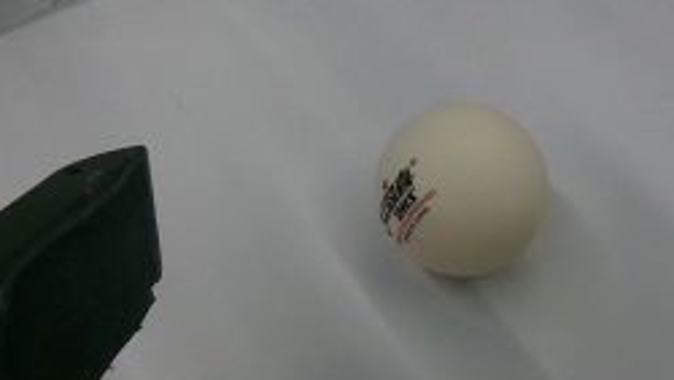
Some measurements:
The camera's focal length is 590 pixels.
the white ball, width
Use cm.
About 3.7 cm
In this picture, how far from the camera is the white ball, in cm?
About 11.9 cm
